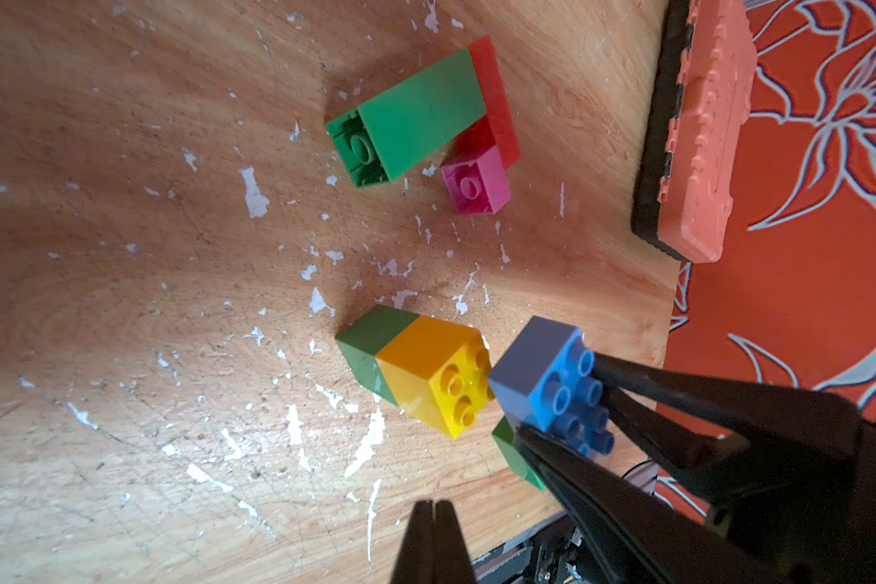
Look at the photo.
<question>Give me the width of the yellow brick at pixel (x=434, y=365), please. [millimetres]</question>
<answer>47</answer>
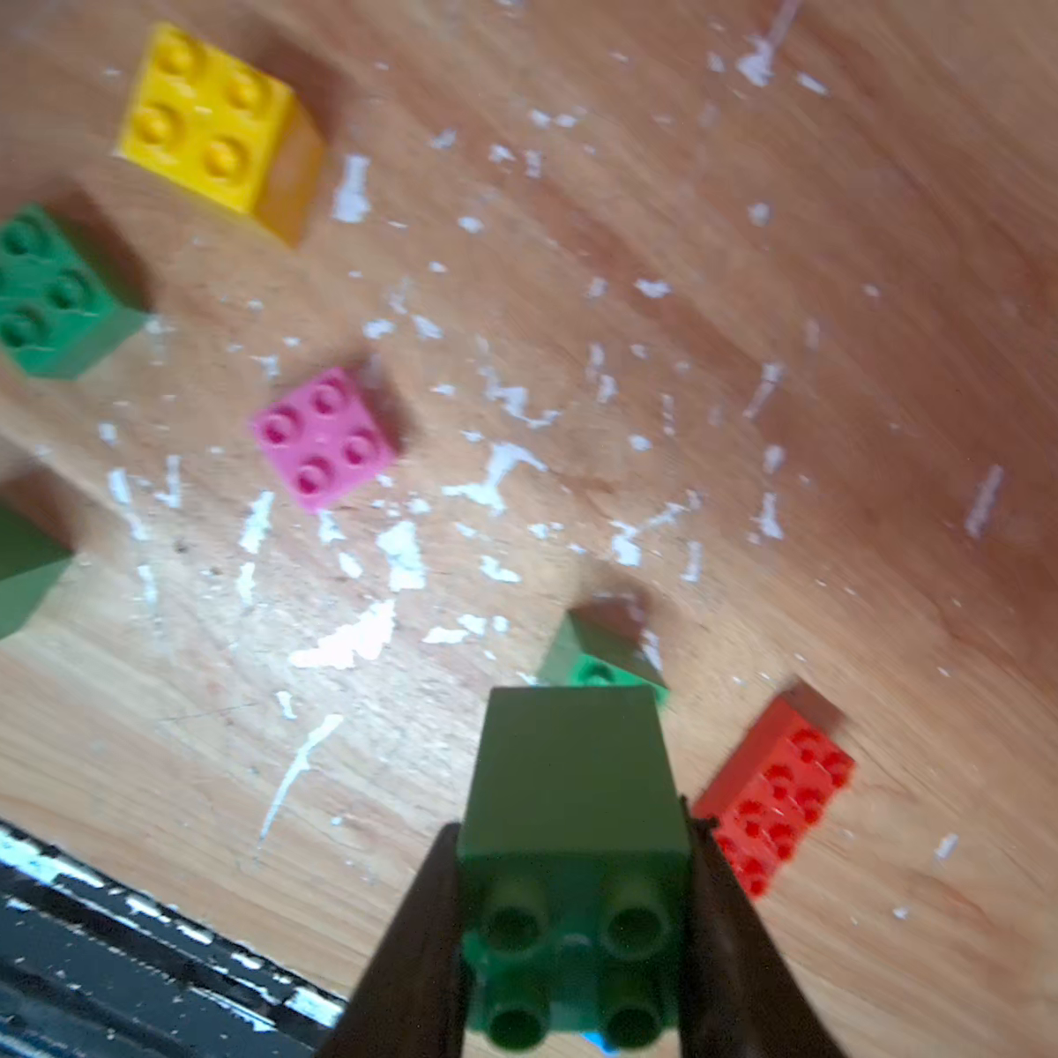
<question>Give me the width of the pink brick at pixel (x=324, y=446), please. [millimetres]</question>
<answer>32</answer>
